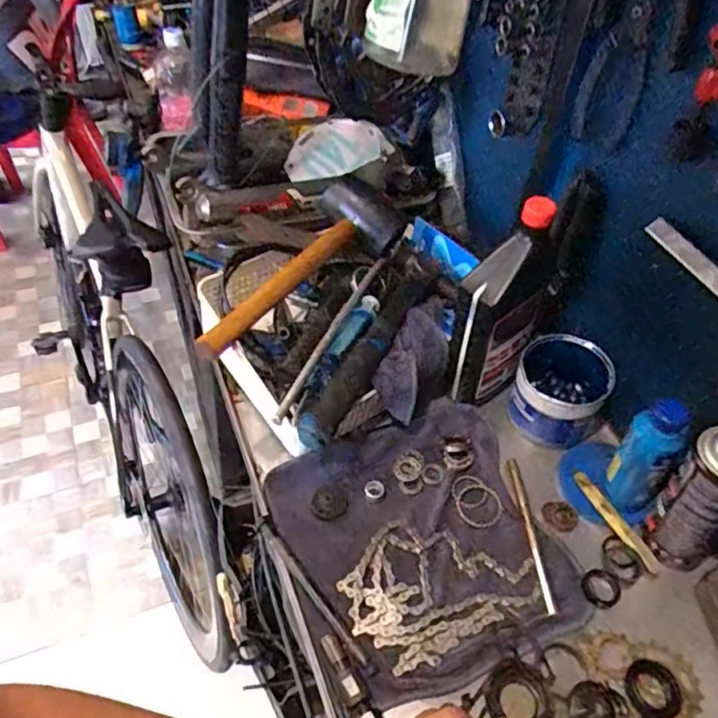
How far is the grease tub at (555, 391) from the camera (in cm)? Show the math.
Edge pixels: (562, 333), (562, 448)
Physical span across the line of sight ~ 13.4 cm
Span in the image = 448 - 333 = 115 px
Focal length ~ 610 px
Distance from the camera = focal length * physical span / span in the image = 610 * 13.4 / 115 = 71.1 cm
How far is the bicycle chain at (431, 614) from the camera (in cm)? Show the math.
Edge pixels: (368, 638), (531, 555)
Physical span across the line of sight ~ 18.0 cm
Span in the image = sqrt((531 - 368)**2 + (638 - 555)**2) = 183 px
Distance from the camera = focal length * physical span / span in the image = 610 * 18.0 / 183 = 60.0 cm
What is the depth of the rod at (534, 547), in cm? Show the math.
Edge pixels: (510, 459), (553, 615)
Physical span across the line of sight ~ 17.2 cm
Span in the image = sqrt((553 - 510)**2 + (615 - 459)**2) = 162 px
Distance from the camera = focal length * physical span / span in the image = 610 * 17.2 / 162 = 64.8 cm
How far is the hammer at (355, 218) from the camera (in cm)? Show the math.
Edge pixels: (195, 344), (400, 215)
Physical span across the line of sight ~ 28.8 cm
Span in the image = sqrt((400 - 195)**2 + (344 - 215)**2) = 242 px
Distance from the camera = focal length * physical span / span in the image = 610 * 28.8 / 242 = 72.6 cm
